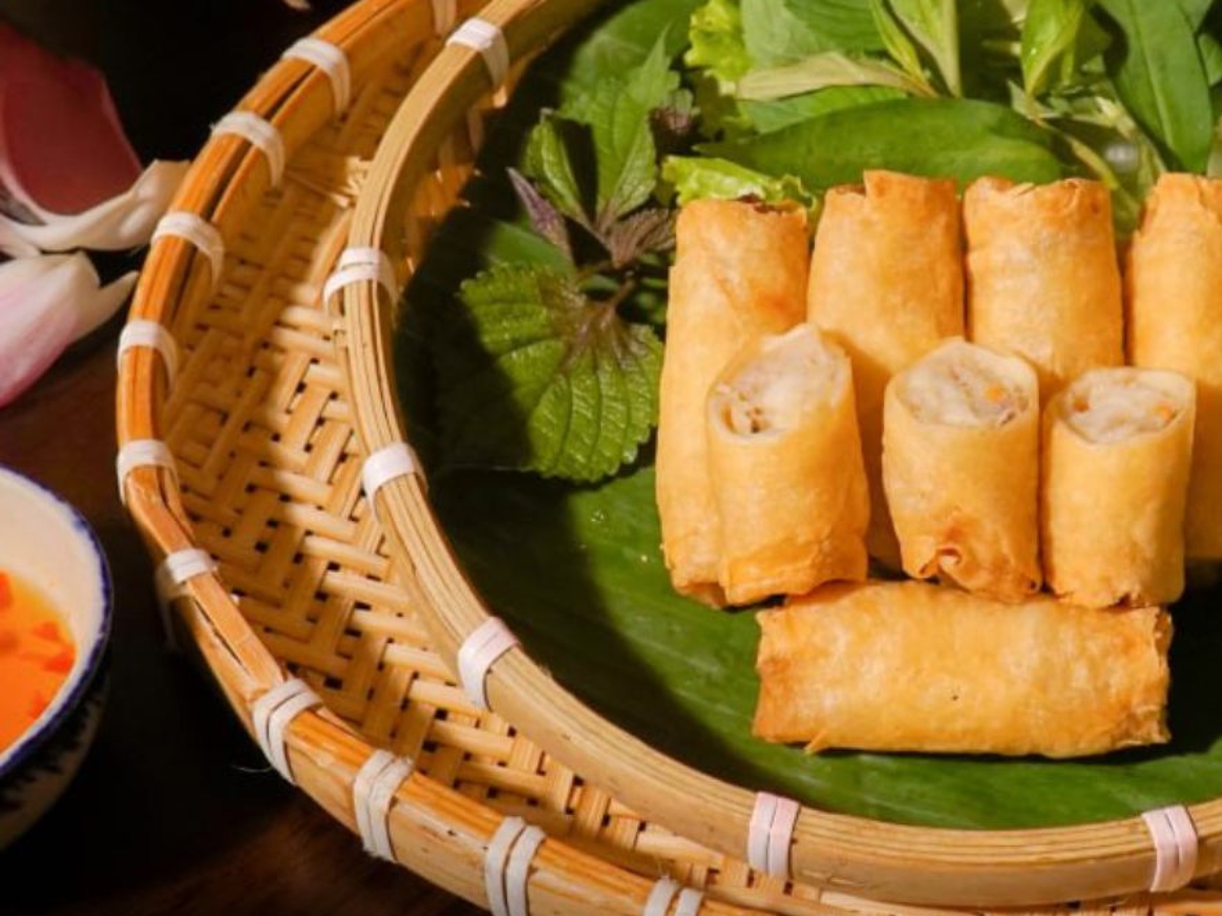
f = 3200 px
What's the camera depth reading for the golden fried spring roll at [958, 674]?
[A] 61.9 centimetres
[B] 116.7 centimetres
A
I want to know how far the golden fried spring roll at [958, 674] is from the fresh herb bunch at [922, 83].
[A] 7.8 centimetres
[B] 15.8 centimetres
[C] 32.0 centimetres
B
Tell me how far it is between the bamboo woven tray at [891, 846] and the spot at [1164, 478].
[A] 1.4 centimetres
[B] 9.8 centimetres
[C] 5.1 centimetres
[D] 2.7 centimetres
B
So how far away from us is the fresh herb bunch in this picture?
[A] 72.2 centimetres
[B] 16.4 centimetres
[C] 7.8 centimetres
[D] 34.4 centimetres
A
Find the distance between the bamboo woven tray at [891, 846] and the camera.
[A] 129.4 centimetres
[B] 57.8 centimetres
[C] 86.5 centimetres
B
Could you estimate how far the spot at [1132, 21] is from the camera?
[A] 156.7 centimetres
[B] 341.6 centimetres
[C] 32.9 centimetres
[D] 71.8 centimetres
D
